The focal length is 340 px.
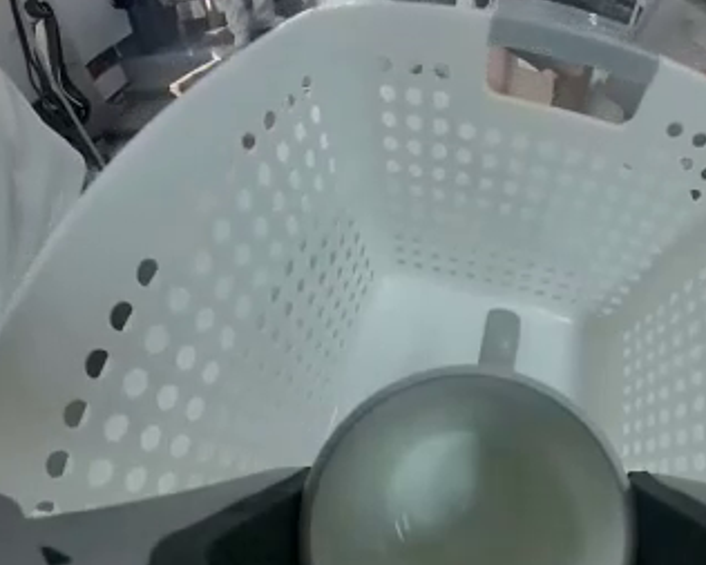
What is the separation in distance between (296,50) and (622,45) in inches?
5.98

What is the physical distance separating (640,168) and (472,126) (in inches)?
3.92

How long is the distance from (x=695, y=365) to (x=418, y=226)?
0.216m

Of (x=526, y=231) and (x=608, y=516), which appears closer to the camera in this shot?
(x=608, y=516)

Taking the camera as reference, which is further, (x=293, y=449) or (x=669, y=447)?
(x=293, y=449)

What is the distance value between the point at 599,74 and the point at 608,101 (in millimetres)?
123

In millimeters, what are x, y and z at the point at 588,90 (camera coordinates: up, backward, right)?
(782, -996, 836)

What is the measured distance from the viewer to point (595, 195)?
16.7 centimetres

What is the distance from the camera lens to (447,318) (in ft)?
0.936

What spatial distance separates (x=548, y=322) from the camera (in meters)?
0.260

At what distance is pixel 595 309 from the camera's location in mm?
235

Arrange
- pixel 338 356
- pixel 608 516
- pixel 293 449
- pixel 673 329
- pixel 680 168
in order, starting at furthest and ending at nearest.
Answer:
1. pixel 338 356
2. pixel 293 449
3. pixel 673 329
4. pixel 680 168
5. pixel 608 516

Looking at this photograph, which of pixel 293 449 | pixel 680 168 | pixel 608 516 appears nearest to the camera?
pixel 608 516

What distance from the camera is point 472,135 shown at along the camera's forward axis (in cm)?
18.0

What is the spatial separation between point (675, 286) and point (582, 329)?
10.4 centimetres

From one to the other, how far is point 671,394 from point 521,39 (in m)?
0.221

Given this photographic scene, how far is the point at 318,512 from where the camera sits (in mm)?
68

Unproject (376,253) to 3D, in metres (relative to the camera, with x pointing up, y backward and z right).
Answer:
(0.025, -0.290, 0.019)

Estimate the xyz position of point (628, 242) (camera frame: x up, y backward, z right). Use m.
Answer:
(0.032, -0.176, 0.181)

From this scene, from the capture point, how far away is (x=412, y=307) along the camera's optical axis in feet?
0.978

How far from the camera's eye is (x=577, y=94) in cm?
100.6

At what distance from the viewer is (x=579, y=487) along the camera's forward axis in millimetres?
53

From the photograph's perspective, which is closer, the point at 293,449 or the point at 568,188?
the point at 568,188
